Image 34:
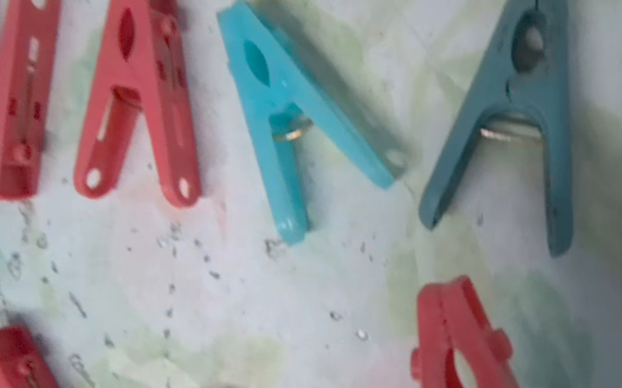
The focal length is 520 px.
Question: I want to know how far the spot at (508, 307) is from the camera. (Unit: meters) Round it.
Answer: It's 0.12m away.

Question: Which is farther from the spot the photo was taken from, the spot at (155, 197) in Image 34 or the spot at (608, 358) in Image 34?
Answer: The more distant is the spot at (155, 197) in Image 34.

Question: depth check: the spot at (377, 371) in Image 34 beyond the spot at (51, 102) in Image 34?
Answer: no

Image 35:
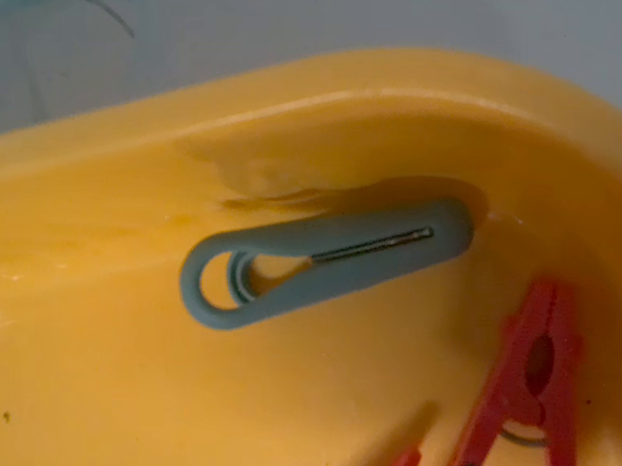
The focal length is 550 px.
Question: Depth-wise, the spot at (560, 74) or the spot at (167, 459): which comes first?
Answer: The spot at (560, 74) is nearer the lens.

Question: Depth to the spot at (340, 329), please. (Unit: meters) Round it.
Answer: Its depth is about 0.14m.

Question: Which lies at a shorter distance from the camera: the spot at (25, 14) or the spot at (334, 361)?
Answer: Going with the spot at (334, 361).

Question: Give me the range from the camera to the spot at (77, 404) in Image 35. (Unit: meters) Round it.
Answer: 0.16m, roughly.

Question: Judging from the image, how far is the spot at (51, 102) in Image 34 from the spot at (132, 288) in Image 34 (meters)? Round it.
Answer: Around 0.05m, point to point.

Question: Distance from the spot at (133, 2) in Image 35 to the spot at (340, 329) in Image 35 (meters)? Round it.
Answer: ~0.10m

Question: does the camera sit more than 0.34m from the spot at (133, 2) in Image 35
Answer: no

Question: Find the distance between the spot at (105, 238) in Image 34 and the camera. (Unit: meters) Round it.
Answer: I'd say 0.17m.

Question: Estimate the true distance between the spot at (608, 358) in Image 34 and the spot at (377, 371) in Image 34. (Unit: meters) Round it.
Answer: That's roughly 0.06m.

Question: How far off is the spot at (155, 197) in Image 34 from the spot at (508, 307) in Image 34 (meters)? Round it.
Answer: Looks like 0.10m.

